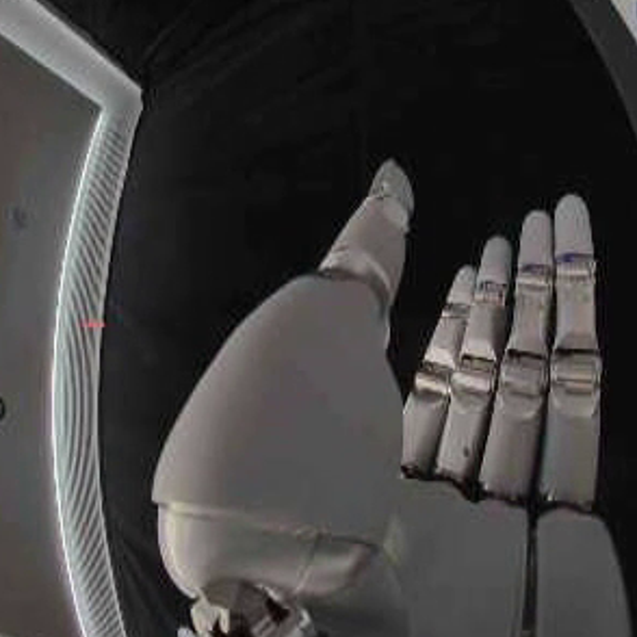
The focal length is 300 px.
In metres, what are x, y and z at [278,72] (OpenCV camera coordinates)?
(-0.143, -0.593, 0.770)

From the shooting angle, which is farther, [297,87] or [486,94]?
[297,87]

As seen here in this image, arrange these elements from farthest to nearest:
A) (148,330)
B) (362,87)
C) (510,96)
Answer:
(148,330), (362,87), (510,96)

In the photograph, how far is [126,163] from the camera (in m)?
1.067

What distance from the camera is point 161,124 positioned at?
3.348 ft

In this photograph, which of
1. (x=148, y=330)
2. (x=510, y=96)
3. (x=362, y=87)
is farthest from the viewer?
(x=148, y=330)

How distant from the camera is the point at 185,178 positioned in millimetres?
853

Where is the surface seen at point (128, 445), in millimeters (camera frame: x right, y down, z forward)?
(-586, 307, 776)

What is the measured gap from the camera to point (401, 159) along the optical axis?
527mm

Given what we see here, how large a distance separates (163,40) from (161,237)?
81.4 cm

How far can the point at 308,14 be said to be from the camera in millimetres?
771

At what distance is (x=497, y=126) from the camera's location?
44.0 centimetres

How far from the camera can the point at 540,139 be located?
1.300 feet

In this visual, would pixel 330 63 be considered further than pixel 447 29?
Yes

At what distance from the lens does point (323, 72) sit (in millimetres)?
679

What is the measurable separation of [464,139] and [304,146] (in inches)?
14.59

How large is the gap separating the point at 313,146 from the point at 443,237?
36.2 centimetres

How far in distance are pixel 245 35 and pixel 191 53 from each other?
35.4 cm

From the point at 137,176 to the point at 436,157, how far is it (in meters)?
1.106

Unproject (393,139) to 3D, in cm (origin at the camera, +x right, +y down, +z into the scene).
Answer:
(14.6, -29.6, 54.1)

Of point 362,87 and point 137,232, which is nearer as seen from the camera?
point 362,87

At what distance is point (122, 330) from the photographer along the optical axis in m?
0.867

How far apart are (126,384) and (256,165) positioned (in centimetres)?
65.5
